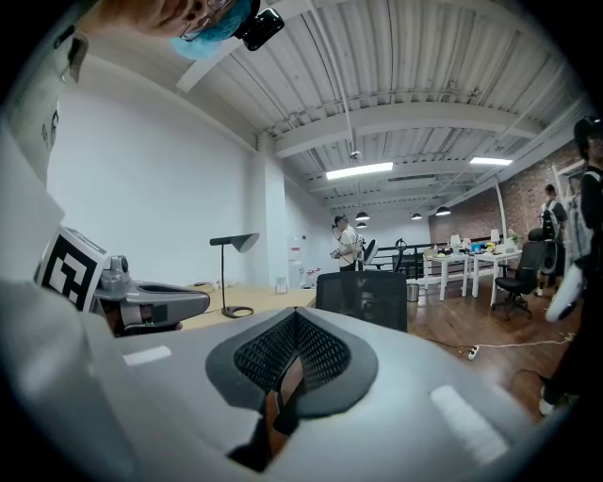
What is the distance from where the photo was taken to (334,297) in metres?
0.728

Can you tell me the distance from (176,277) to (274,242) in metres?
1.209

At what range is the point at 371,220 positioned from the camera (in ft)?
15.031

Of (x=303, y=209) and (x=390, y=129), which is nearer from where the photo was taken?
(x=390, y=129)

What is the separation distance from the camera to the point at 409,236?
160.37 inches

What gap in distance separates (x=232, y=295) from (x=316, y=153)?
280.8cm

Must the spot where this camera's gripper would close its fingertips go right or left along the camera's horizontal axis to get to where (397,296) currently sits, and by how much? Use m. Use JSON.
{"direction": "right", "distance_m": 0.483}

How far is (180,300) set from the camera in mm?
123

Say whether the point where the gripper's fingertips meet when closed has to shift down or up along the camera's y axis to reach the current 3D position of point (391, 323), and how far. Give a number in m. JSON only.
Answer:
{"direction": "down", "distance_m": 0.355}

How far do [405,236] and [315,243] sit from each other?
310.5 cm

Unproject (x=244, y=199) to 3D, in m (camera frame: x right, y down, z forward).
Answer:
(-0.730, -0.513, 1.794)

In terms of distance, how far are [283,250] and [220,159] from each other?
4.785 ft

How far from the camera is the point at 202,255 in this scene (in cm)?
122.0

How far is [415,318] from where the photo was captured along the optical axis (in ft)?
4.874

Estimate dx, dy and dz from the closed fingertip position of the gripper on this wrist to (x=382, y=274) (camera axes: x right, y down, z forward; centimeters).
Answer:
(44.0, 13.8, 55.8)

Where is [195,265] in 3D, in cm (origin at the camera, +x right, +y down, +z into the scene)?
(-96.8, 26.5, 114.5)

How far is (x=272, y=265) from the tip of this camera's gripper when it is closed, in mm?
1785

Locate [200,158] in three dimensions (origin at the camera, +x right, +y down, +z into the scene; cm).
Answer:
(-102.5, -81.8, 118.8)

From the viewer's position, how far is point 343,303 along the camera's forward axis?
698mm

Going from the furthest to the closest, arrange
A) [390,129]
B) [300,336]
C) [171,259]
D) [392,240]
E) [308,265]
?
[392,240]
[308,265]
[390,129]
[171,259]
[300,336]

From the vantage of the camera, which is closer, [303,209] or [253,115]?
[253,115]

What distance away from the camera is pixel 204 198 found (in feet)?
4.167

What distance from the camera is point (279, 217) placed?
206.7cm

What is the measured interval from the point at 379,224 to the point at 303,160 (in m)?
3.330

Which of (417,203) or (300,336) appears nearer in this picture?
(300,336)

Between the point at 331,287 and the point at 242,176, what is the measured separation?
1.769 m

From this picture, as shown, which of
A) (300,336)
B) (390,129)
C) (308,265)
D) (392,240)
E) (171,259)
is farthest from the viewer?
(392,240)
